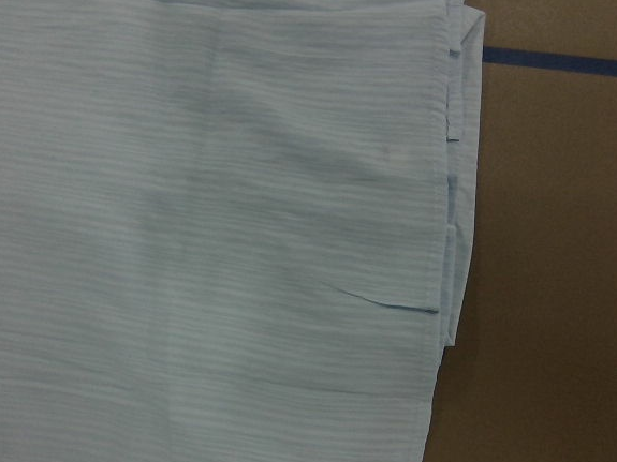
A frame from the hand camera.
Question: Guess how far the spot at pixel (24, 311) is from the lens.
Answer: 30.6 cm

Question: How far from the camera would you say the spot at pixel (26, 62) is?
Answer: 32.5 cm

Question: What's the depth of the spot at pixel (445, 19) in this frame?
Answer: 30.3 cm

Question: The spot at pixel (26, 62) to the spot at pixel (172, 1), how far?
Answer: 10.4 cm

